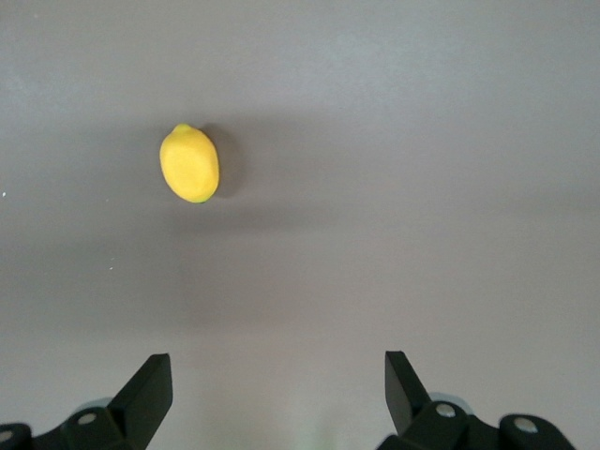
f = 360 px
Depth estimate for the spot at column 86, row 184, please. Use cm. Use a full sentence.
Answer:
Relative to the camera, the spot at column 86, row 184 sits at a depth of 46.5 cm.
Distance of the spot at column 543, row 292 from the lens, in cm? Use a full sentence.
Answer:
The spot at column 543, row 292 appears at a camera distance of 51.8 cm.
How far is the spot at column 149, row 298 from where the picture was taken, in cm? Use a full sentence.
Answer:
The spot at column 149, row 298 appears at a camera distance of 52.2 cm.
